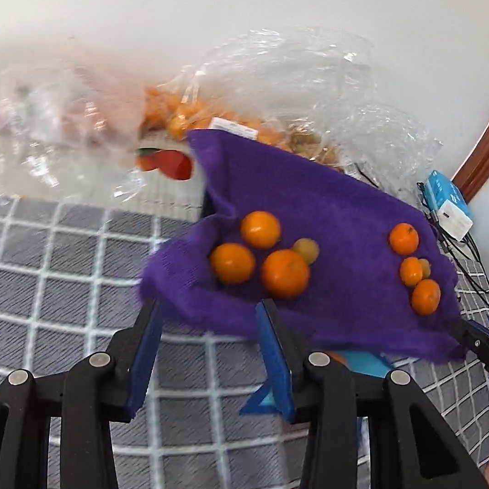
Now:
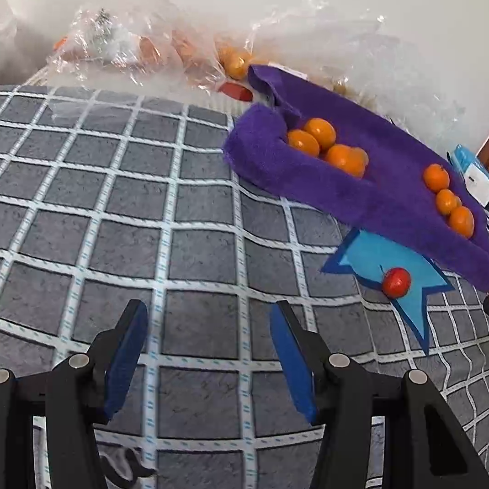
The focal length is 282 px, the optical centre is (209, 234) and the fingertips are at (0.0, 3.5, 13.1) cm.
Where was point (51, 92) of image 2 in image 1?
out of view
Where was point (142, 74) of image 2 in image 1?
[68, 154]
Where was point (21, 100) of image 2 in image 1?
out of view
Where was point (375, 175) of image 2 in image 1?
[324, 266]
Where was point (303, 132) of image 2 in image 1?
[234, 245]
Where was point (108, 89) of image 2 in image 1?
[27, 196]
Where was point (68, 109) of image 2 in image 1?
out of view
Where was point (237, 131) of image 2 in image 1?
[153, 273]
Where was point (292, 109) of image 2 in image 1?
[225, 211]
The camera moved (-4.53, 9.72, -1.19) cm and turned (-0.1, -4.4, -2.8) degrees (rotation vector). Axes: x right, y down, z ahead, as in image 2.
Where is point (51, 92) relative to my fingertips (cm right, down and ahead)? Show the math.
Same point in image 1: out of view, so can't triangulate
Depth ~ 20.5 cm
Right of the camera ~ -14.5 cm
Down from the camera ~ -13.1 cm
Offset = (right, down, depth) - fingertips = (-14.5, -13.1, 20.5) - (0.0, 3.5, 13.1) = (-14.5, -16.6, 7.4) cm
Would closing now pinch that exact spot? no
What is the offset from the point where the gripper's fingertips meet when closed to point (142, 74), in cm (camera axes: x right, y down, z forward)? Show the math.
Same point in image 1: (68, 154)
Lens distortion: too large to triangulate
Depth ~ 23.9 cm
Right of the camera ~ -6.5 cm
Down from the camera ~ -15.7 cm
Offset = (right, down, depth) - fingertips = (-6.5, -15.7, 23.9) - (0.0, 3.5, 13.1) = (-6.5, -19.2, 10.8) cm
Would closing now pinch that exact spot? no
